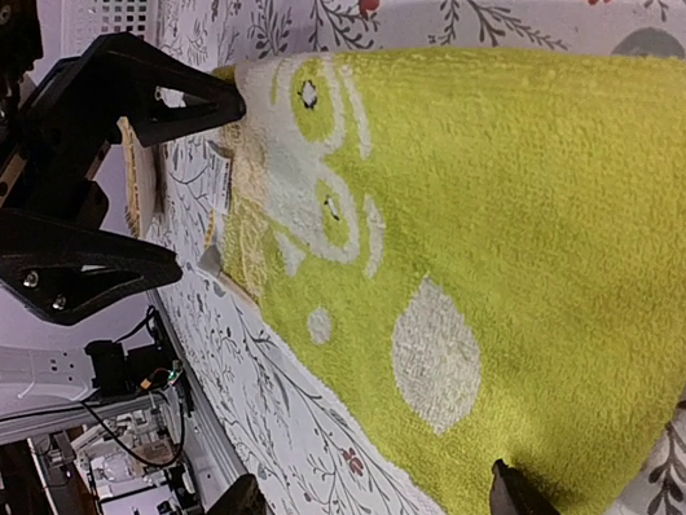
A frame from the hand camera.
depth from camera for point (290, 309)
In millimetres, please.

174 millimetres

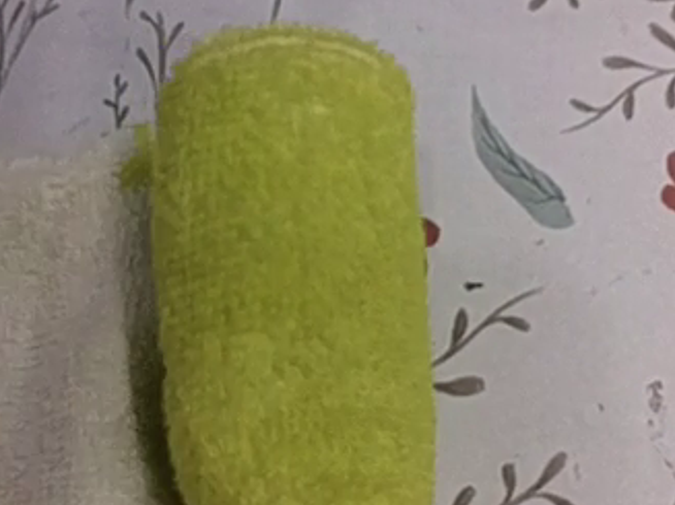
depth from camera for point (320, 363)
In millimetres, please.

75 millimetres

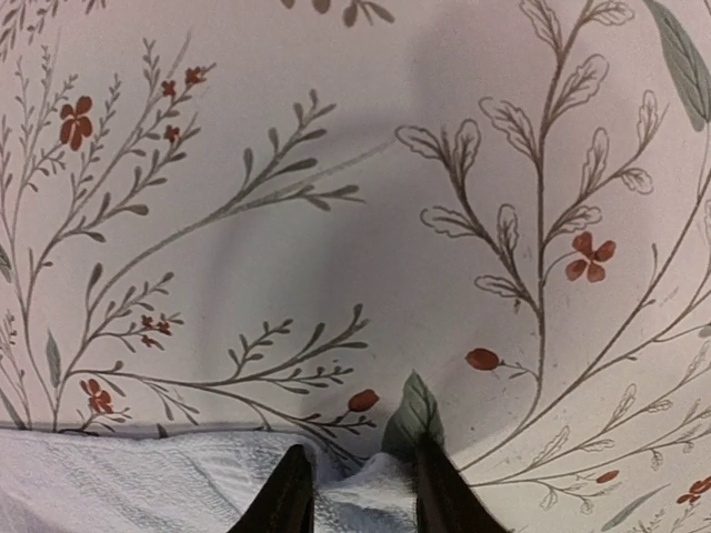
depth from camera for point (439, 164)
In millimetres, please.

69 millimetres

